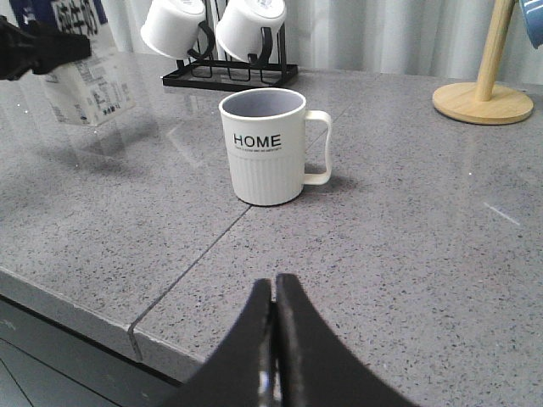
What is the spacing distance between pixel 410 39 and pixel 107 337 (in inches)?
26.52

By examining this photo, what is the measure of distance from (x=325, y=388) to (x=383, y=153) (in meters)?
0.46

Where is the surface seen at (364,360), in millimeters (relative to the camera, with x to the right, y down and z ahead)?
(60, 106, 265)

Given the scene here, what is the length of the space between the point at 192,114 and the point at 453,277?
45.9cm

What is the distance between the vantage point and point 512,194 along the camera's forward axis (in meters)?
0.41

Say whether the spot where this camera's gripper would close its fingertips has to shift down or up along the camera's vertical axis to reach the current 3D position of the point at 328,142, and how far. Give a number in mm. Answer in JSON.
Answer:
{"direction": "up", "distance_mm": 84}

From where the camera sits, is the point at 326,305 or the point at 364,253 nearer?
the point at 326,305

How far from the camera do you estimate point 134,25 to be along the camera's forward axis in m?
1.00

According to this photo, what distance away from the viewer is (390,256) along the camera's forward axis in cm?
34.5

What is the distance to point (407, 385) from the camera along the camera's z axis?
0.25 m

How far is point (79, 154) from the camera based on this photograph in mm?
549

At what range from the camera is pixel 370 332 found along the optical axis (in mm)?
283

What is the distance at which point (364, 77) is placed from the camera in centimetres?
74.2

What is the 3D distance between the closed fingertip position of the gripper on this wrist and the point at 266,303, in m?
0.02

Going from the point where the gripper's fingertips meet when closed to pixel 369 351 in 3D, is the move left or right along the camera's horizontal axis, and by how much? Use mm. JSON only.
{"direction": "right", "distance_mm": 62}

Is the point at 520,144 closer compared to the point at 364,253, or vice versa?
the point at 364,253

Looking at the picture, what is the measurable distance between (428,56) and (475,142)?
0.32 metres

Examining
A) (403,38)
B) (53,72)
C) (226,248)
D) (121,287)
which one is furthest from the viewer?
(403,38)

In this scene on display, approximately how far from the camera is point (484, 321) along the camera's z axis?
11.20 inches

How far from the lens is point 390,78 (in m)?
0.73

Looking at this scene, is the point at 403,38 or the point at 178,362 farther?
the point at 403,38

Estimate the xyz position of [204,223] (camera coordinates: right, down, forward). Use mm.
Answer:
(-62, 29, 401)

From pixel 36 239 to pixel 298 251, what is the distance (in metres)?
0.25

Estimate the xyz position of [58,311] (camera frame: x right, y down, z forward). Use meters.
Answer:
(-0.170, 0.095, 0.340)

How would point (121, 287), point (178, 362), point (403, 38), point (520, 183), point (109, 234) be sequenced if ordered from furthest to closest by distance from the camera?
point (403, 38) > point (520, 183) > point (109, 234) > point (121, 287) > point (178, 362)

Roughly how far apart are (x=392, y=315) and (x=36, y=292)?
0.923ft

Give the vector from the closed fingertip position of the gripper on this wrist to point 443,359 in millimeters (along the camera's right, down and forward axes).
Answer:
(106, 71, 146)
